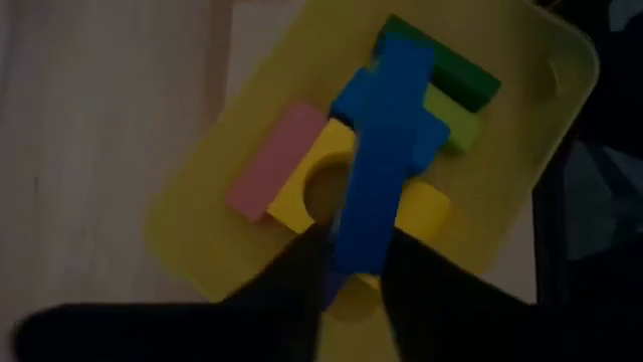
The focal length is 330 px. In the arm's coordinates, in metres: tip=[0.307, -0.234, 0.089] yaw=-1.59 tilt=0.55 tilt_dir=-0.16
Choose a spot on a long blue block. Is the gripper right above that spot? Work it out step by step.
Long blue block: pixel (380, 151)
Spot straight below the gripper: (353, 240)
Gap right in the image ~ 0.003 m
Gap up in the image ~ 0.022 m
Image right, in the arm's axes = (cos(yaw), sin(yaw)) = (cos(-1.59), sin(-1.59)) = (-0.019, -1.000)
Image up, in the arm's axes = (-sin(yaw), cos(yaw)) = (1.000, -0.019)
Move = gap right * image right + gap up * image up = 0.003 * (-0.019, -1.000) + 0.022 * (1.000, -0.019) = (0.022, -0.003) m
Target = tip + move = (0.307, -0.234) + (0.022, -0.003) = (0.329, -0.237) m
Length of the move = sqrt(0.022**2 + (-0.003)**2) = 0.022 m
Lined up (within 0.02 m)? 0.022 >= 0.02, so no
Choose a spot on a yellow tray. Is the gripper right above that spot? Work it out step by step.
Yellow tray: pixel (201, 231)
Spot straight below the gripper: (353, 240)
Gap right in the image ~ -0.076 m
Gap up in the image ~ 0.008 m
Image right, in the arm's axes = (cos(yaw), sin(yaw)) = (cos(-1.59), sin(-1.59)) = (-0.019, -1.000)
Image up, in the arm's axes = (-sin(yaw), cos(yaw)) = (1.000, -0.019)
Move = gap right * image right + gap up * image up = -0.076 * (-0.019, -1.000) + 0.008 * (1.000, -0.019) = (0.009, 0.076) m
Target = tip + move = (0.307, -0.234) + (0.009, 0.076) = (0.316, -0.158) m
Length of the move = sqrt(0.009**2 + 0.076**2) = 0.077 m
Lined up (within 0.02 m)? 0.077 >= 0.02, so no
